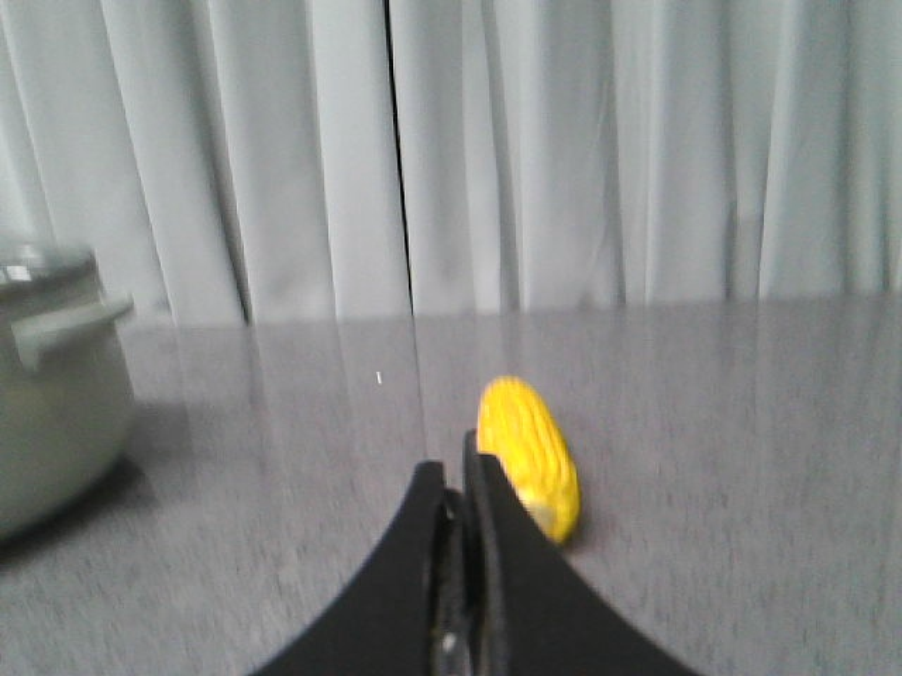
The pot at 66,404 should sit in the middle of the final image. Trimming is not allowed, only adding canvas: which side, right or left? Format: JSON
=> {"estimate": "left"}
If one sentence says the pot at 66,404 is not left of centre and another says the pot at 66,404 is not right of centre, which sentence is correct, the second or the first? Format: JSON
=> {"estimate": "the second"}
